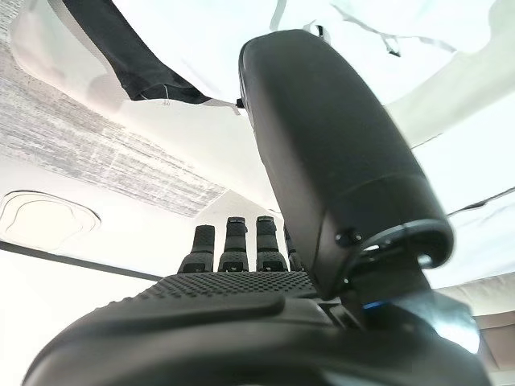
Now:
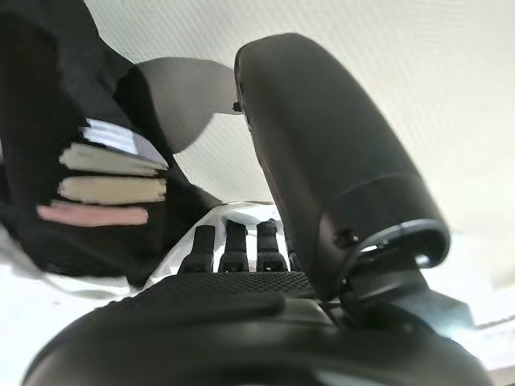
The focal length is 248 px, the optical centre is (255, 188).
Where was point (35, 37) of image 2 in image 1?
out of view
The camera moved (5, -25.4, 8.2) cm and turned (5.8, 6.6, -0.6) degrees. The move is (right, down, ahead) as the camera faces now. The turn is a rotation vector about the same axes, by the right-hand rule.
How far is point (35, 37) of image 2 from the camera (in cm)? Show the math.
Match in image 1: out of view, so can't triangulate
Estimated depth ~ 10.8 cm
